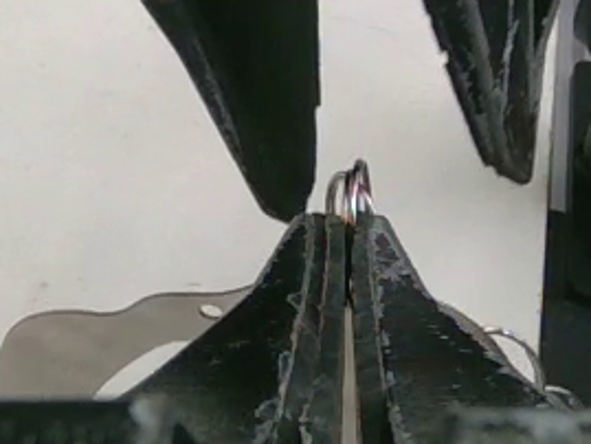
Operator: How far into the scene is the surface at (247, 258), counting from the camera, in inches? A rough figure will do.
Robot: Approximately 19 in.
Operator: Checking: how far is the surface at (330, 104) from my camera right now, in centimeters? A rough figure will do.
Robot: Approximately 57 cm.
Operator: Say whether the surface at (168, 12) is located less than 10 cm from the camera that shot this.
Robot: No.
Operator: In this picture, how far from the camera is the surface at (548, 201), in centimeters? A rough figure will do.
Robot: Approximately 52 cm.
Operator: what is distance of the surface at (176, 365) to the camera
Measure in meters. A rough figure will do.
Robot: Approximately 0.09 m.
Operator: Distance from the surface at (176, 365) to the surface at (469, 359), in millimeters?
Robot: Approximately 27 mm.
